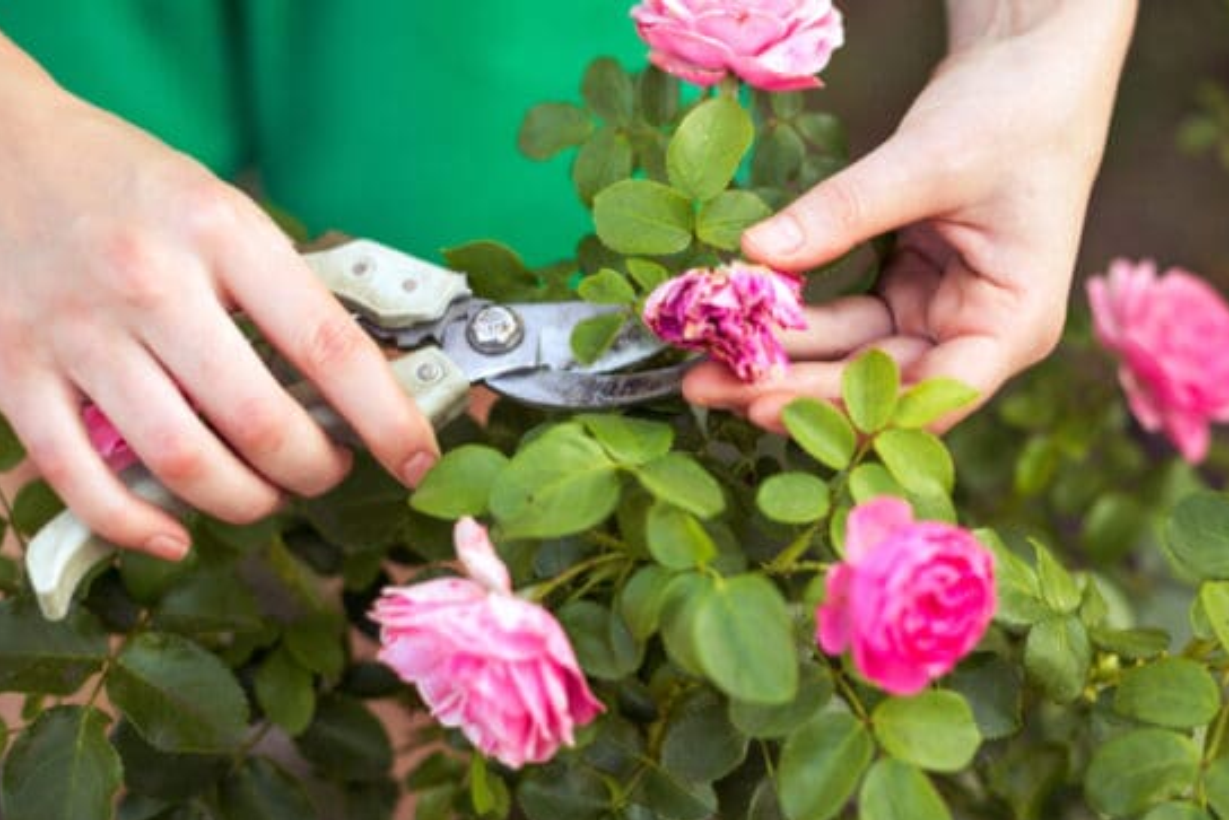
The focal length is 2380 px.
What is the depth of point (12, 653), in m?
0.714
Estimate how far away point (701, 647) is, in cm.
60.6
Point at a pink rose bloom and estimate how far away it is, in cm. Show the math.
Pixel: (486, 656)
Edge pixels: (421, 583), (563, 742)
Apparent size = √((563 − 421)² + (742 − 583)²) = 213 px
True size ≈ 5.5 cm
Depth = focal length × true size / apparent size = 2380 × 5.5 / 213 = 61.5 cm
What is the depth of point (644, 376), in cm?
71.1
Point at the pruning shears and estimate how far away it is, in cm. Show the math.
Pixel: (423, 371)
Edge pixels: (25, 552), (622, 308)
Apparent size = √((622 − 25)² + (552 − 308)²) = 645 px
True size ≈ 19.3 cm
Depth = focal length × true size / apparent size = 2380 × 19.3 / 645 = 71.2 cm
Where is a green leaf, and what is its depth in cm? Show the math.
Pixel: (179, 694)
Edge pixels: (118, 658), (242, 737)
Apparent size = √((242 − 118)² + (737 − 658)²) = 147 px
True size ≈ 4.4 cm
Depth = focal length × true size / apparent size = 2380 × 4.4 / 147 = 71.2 cm
